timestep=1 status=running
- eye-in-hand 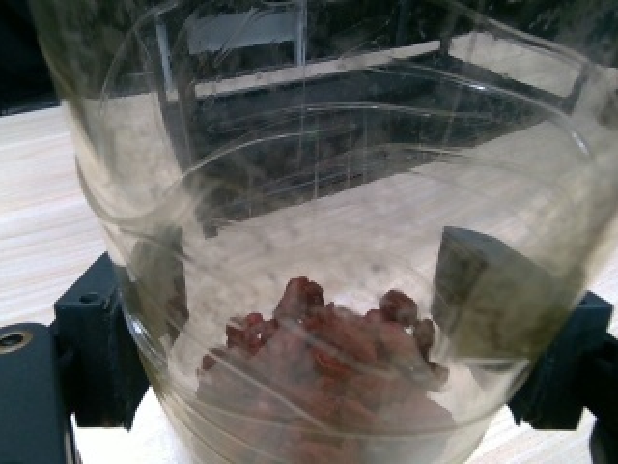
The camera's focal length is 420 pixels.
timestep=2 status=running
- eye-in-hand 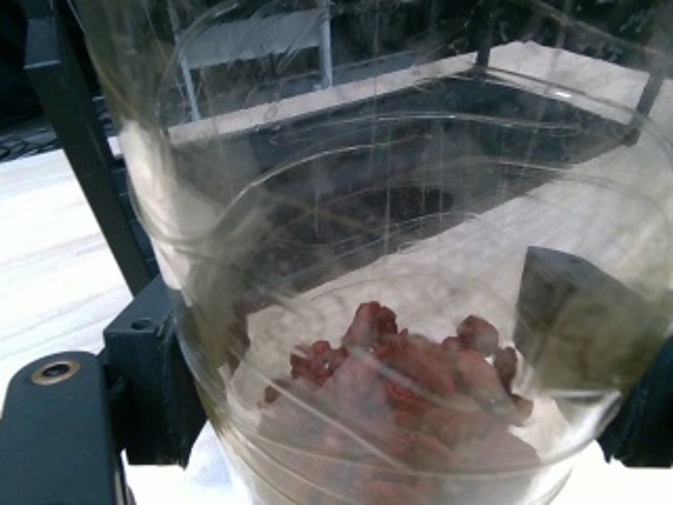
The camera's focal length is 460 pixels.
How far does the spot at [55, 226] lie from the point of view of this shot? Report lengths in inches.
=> 12.5 inches.
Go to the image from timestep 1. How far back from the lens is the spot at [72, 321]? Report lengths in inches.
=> Depth: 2.7 inches.
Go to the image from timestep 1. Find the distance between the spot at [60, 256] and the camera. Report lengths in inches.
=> Its depth is about 10.0 inches.
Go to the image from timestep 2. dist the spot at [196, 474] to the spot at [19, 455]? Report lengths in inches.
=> Around 5.7 inches.
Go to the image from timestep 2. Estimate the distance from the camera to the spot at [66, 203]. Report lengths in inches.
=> 13.5 inches.
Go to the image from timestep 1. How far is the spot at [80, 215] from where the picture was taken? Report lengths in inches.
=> It's roughly 11.3 inches from the lens.
